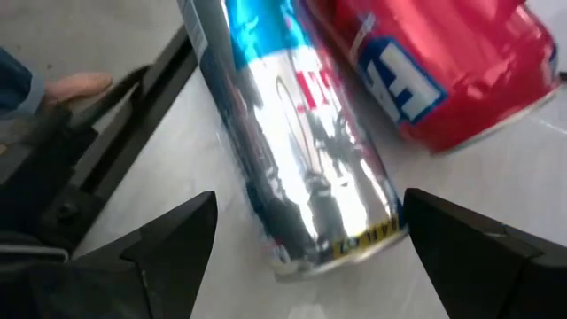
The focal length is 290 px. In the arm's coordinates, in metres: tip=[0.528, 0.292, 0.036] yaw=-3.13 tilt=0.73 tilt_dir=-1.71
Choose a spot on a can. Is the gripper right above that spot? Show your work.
Can: at (325, 204)
Where the gripper would land: (310, 206)
Gap right in the picture ≈ 0.000 m
Gap up in the picture ≈ -0.004 m
Picture right, in the arm's axes = (cos(yaw), sin(yaw)) = (cos(-3.13), sin(-3.13)) = (-1.000, -0.012)
Picture up, in the arm's axes = (-sin(yaw), cos(yaw)) = (0.012, -1.000)
Move = gap right × picture right + gap up × picture up = 0.000 × (-1.000, -0.012) + (-0.004) × (0.012, -1.000) = (0.000, 0.004) m
Target = tip + move = (0.528, 0.292) + (0.000, 0.004) = (0.528, 0.296) m
Length of the move = √(0.000² + 0.004²) = 0.004 m
Lined up (within 0.02 m)? 0.004 < 0.02, so yes
